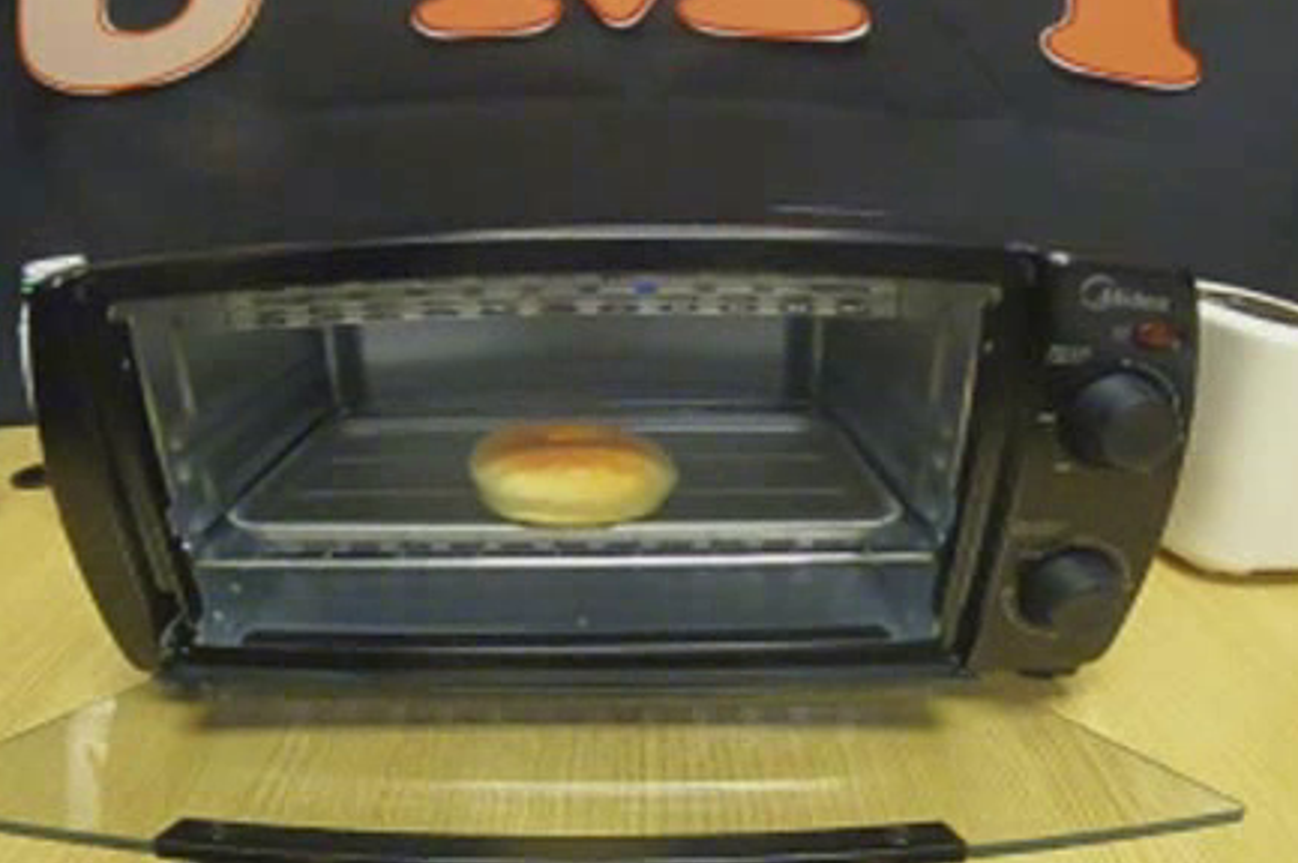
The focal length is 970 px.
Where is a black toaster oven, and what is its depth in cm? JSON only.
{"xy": [1098, 328], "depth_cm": 24.2}
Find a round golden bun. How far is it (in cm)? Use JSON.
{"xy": [574, 477], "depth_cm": 32.3}
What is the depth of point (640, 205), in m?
0.793
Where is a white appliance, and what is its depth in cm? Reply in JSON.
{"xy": [1296, 432], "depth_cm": 36.5}
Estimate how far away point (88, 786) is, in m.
0.284
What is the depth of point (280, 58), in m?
0.753
